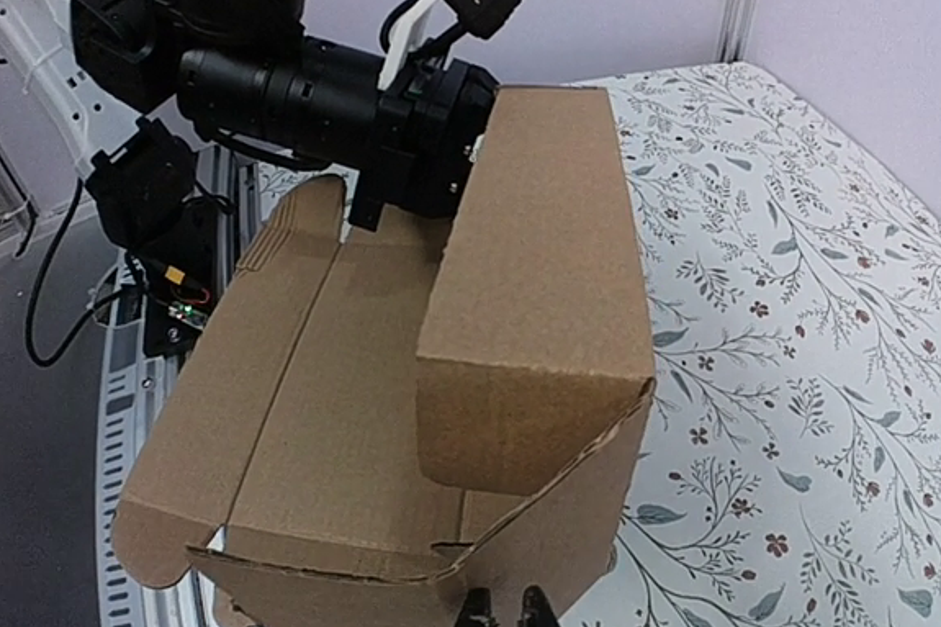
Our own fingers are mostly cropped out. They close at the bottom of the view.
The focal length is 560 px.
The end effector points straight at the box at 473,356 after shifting 5 millimeters to the left and 35 millimeters up.
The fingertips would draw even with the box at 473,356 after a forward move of 34 millimeters.
